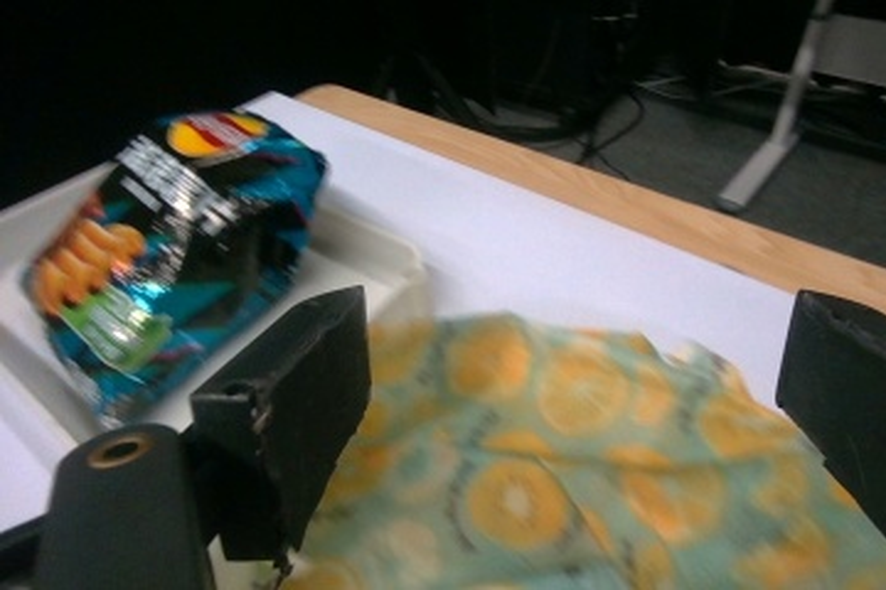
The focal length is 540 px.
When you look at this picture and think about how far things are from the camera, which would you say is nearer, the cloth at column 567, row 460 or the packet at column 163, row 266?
the cloth

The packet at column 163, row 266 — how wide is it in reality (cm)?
12.3 centimetres

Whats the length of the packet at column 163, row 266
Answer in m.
0.183 metres

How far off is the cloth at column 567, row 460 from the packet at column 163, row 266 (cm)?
24.9 centimetres

